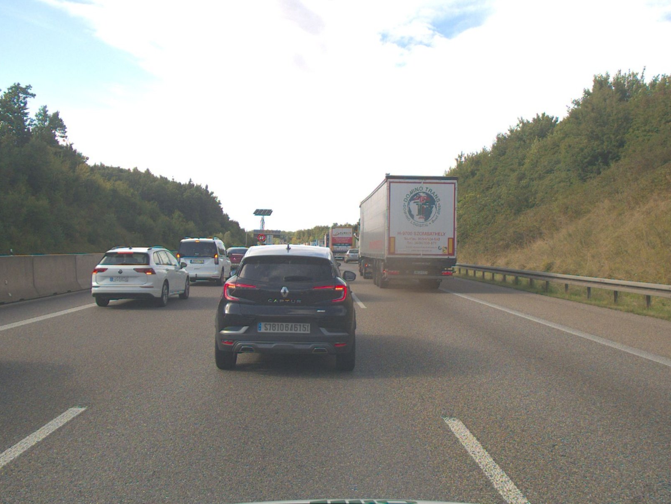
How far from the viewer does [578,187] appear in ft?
154

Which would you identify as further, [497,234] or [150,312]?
[497,234]

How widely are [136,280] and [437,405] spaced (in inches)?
442

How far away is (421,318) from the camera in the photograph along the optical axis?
50.0 ft

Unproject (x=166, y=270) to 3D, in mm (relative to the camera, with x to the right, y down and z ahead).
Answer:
(-4359, 447, 17449)

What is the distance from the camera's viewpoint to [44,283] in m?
19.9

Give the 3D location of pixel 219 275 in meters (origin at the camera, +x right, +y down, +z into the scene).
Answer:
(-4.54, 0.88, 26.46)

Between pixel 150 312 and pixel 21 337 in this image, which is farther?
pixel 150 312

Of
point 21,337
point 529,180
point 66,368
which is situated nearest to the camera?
point 66,368

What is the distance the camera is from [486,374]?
28.2 feet

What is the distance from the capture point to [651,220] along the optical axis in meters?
31.5

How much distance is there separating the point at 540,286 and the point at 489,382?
21.9 metres

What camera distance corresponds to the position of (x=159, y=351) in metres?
9.97

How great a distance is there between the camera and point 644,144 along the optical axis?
4168cm

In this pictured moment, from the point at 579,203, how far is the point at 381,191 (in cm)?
2181

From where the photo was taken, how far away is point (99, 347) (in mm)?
10310

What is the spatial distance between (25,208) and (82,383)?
74.0 m

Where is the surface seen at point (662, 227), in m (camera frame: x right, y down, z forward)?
(14.20, -1.01, 29.55)

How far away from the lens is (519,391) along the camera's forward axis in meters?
7.57

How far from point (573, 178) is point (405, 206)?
2969 centimetres

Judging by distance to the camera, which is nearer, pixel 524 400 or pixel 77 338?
pixel 524 400

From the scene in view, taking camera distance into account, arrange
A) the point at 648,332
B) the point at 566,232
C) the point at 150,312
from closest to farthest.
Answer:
1. the point at 648,332
2. the point at 150,312
3. the point at 566,232

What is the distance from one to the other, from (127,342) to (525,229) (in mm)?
37275
